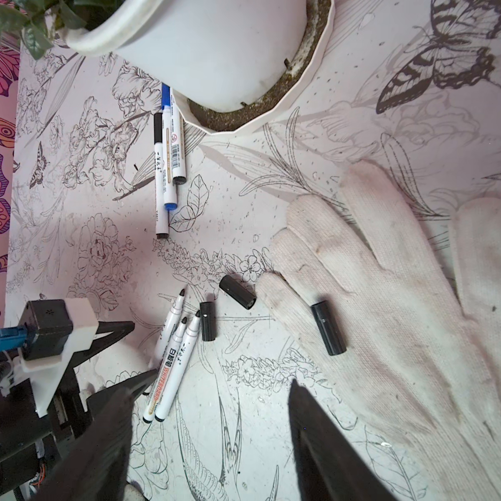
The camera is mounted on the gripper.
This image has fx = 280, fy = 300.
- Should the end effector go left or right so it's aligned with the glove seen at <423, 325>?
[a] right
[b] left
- a
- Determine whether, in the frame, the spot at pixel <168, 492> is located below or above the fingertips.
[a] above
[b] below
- b
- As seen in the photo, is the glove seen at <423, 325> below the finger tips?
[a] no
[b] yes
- a
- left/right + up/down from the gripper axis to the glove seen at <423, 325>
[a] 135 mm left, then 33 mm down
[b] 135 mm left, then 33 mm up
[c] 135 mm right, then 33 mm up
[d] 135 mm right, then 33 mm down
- d
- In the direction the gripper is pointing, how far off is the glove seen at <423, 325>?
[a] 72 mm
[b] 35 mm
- a
